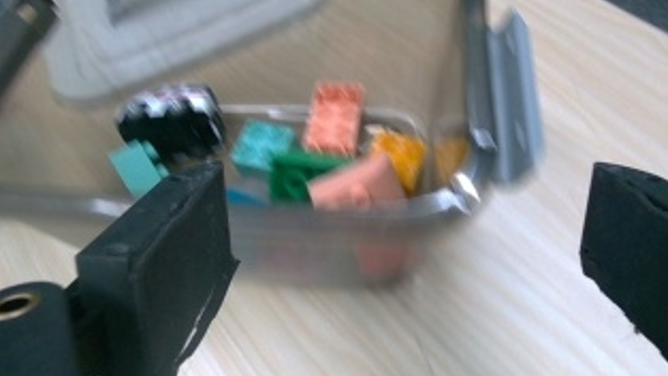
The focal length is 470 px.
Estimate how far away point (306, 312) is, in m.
0.262
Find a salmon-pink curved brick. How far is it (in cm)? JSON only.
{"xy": [338, 97], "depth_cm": 31.1}
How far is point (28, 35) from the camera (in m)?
0.239
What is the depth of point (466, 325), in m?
0.253
